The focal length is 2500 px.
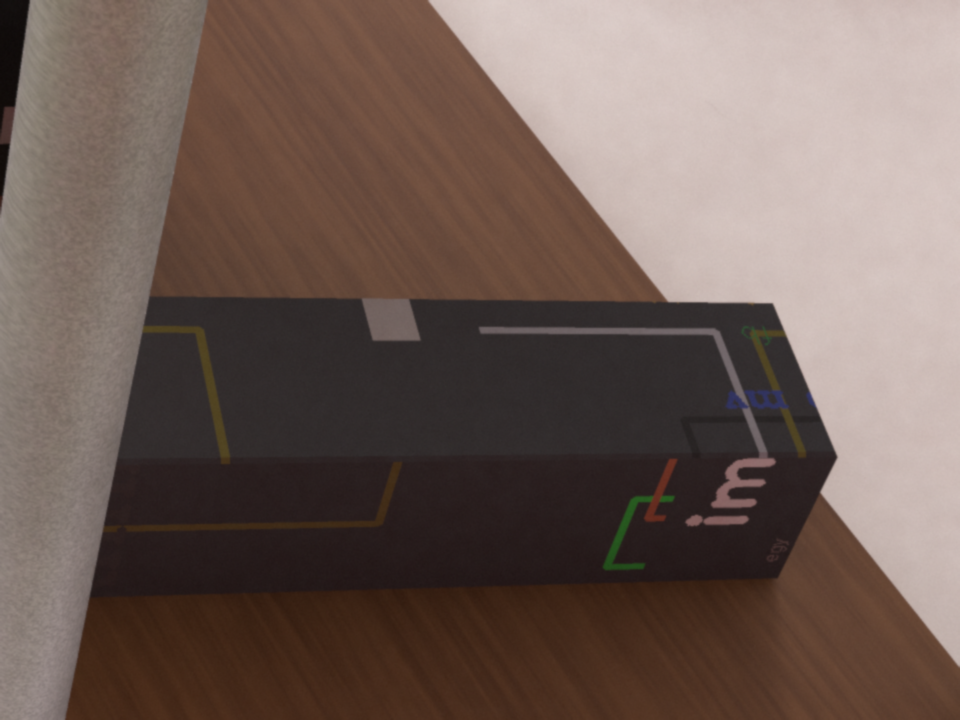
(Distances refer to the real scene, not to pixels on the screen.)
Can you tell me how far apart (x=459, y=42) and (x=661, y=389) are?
16.3 cm

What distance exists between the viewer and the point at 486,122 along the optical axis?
2.004 ft

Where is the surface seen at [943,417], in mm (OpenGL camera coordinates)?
(110, -14, -593)

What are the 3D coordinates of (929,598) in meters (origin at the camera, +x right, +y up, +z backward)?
(0.099, -0.053, -0.550)

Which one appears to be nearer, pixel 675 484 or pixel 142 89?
pixel 142 89

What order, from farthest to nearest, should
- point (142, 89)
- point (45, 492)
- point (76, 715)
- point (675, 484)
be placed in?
point (675, 484) → point (76, 715) → point (45, 492) → point (142, 89)

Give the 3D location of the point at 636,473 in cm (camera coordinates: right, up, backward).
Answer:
(3.1, -2.2, -48.8)

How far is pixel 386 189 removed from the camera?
0.584 metres

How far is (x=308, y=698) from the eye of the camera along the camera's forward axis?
475 mm

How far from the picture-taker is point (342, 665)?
482 millimetres

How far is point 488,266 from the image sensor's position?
574 mm

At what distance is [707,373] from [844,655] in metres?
0.066

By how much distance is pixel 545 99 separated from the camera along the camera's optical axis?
2.112ft

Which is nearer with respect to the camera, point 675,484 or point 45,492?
point 45,492

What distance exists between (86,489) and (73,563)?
0.013 meters

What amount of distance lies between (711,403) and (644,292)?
0.277ft

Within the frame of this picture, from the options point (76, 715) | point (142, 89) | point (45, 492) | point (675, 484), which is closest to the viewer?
point (142, 89)

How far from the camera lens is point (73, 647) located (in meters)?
0.301

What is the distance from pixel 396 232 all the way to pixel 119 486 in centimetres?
13.7

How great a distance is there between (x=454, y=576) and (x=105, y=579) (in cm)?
7.0

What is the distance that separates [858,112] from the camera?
2.205ft

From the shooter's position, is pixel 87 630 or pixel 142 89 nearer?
pixel 142 89

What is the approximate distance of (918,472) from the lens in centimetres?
57.8
